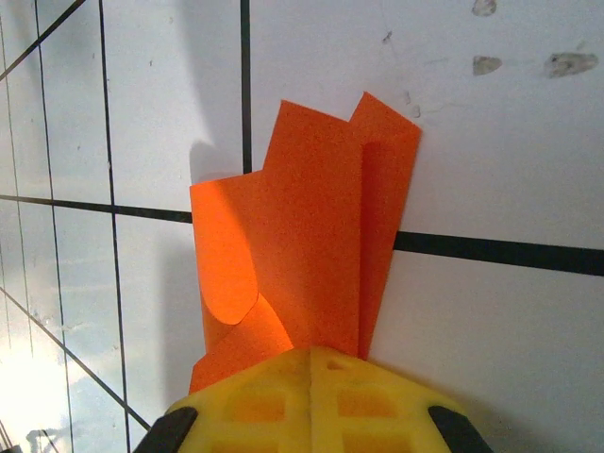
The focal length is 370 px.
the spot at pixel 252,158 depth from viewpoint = 4.1 inches
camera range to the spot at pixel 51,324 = 10.8 inches
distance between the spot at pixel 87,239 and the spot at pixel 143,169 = 3.2 inches
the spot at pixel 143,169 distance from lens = 5.9 inches
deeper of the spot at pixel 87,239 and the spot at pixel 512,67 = the spot at pixel 87,239
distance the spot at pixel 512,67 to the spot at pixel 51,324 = 12.6 inches
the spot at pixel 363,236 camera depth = 3.2 inches
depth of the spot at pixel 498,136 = 2.5 inches
